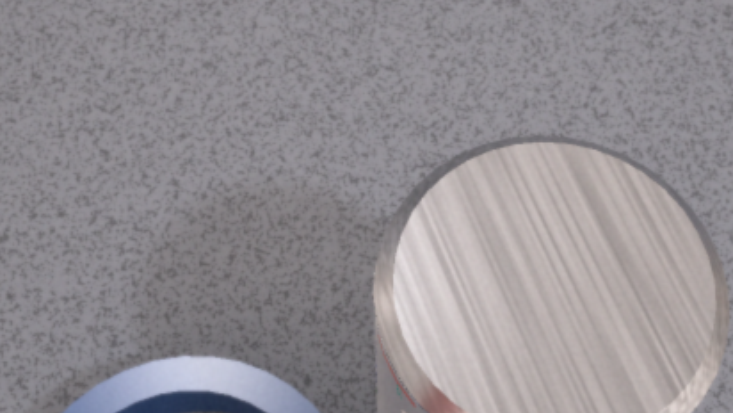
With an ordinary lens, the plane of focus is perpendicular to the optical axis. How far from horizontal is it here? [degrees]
Roughly 26 deg
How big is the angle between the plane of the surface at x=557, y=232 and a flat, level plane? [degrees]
Roughly 0 deg
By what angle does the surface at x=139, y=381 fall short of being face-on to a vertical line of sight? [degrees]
Roughly 0 deg
